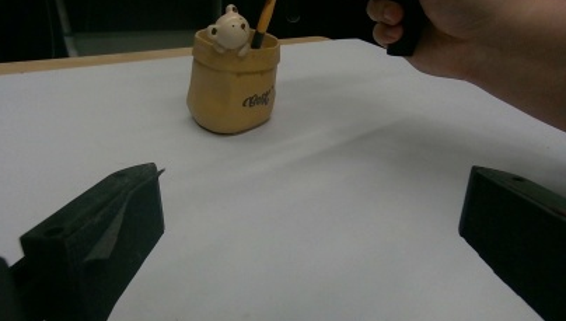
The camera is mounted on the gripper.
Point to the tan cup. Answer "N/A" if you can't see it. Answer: 233,90
